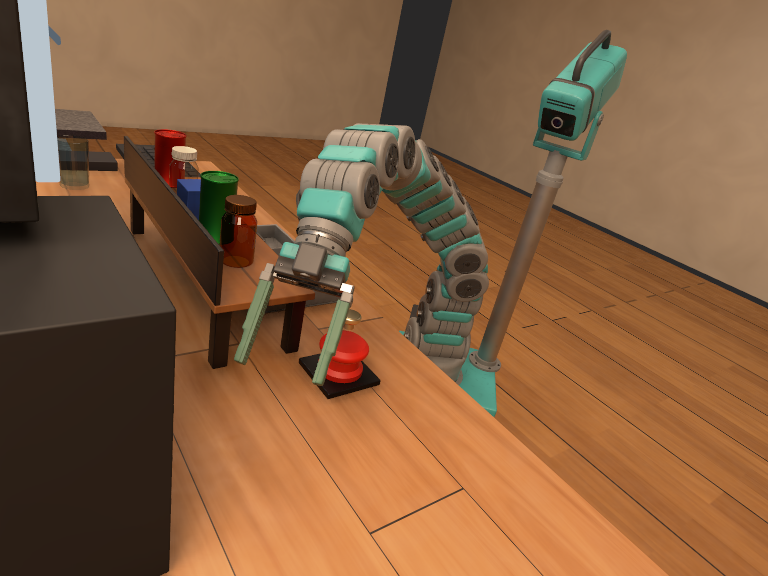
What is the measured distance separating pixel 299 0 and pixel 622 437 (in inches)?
184.50

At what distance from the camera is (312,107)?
17.934ft

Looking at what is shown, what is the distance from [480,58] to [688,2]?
220.1 centimetres

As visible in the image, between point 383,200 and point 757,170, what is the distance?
281.4 cm

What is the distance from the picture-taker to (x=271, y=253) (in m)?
0.846

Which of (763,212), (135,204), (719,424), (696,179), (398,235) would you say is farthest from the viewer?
(696,179)

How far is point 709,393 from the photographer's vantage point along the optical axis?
2.498 metres

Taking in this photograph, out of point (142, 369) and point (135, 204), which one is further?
point (135, 204)

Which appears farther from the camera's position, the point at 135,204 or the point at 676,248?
the point at 676,248

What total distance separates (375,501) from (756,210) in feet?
14.452

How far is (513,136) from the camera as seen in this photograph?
5.573 m

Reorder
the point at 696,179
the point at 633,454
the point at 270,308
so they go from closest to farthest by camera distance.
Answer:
the point at 270,308, the point at 633,454, the point at 696,179

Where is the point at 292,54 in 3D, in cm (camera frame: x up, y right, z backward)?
(229.8, -90.0, -507.7)

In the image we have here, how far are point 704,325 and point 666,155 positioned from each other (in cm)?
178.2

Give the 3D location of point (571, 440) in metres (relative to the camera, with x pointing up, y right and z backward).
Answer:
(-0.581, 0.715, -1.967)

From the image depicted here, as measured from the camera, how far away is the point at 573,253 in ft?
13.069

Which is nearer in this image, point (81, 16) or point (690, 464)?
point (690, 464)

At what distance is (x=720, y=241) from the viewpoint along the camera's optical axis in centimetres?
409.4

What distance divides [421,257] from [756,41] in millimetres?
2987

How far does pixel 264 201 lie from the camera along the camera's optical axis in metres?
3.605

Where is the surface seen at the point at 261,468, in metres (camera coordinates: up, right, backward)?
(-0.208, -0.141, -0.595)

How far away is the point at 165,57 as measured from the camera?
4.462 meters

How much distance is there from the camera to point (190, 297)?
2.912 feet
